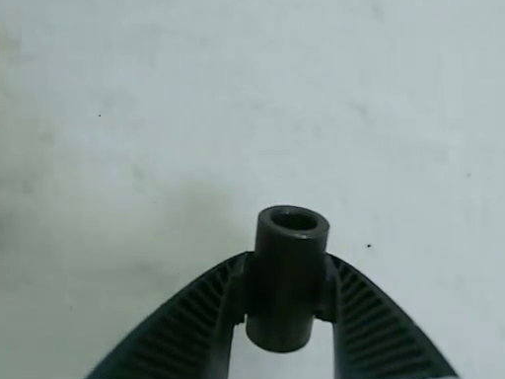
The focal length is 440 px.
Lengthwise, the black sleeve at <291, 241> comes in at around 41 mm.
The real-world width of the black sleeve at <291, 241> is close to 21 mm.
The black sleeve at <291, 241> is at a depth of 113 mm.
